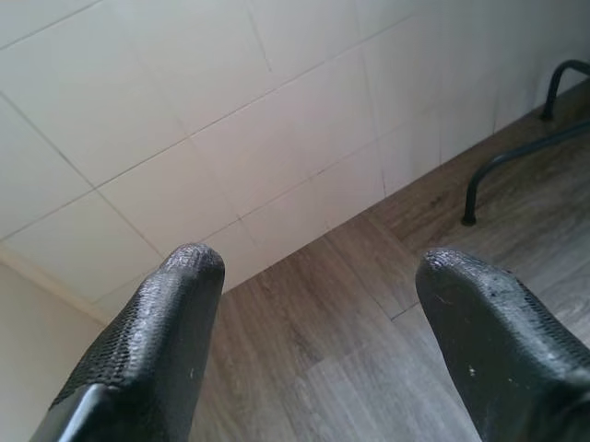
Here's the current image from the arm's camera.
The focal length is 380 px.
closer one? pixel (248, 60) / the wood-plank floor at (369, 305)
Pixel (248, 60), it seems.
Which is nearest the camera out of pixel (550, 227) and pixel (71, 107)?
The nearer one is pixel (71, 107).
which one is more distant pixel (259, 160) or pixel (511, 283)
pixel (259, 160)
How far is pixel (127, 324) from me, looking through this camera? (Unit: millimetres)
Pixel (127, 324) sits about 63 millimetres away.
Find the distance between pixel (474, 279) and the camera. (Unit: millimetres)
Maybe 77 millimetres.
